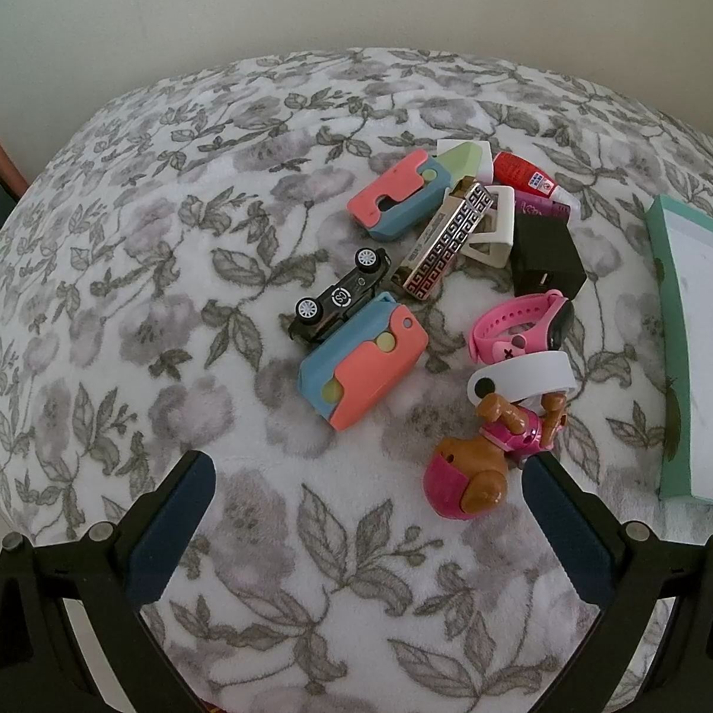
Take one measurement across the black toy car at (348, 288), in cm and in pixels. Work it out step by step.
Actual span ≈ 7.2 cm
Edges: (291, 337), (387, 255)
Apparent span = √((387 − 291)² + (337 − 255)²) = 126 px
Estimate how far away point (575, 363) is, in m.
0.195
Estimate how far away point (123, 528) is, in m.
0.064
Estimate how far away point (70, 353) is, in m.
0.239
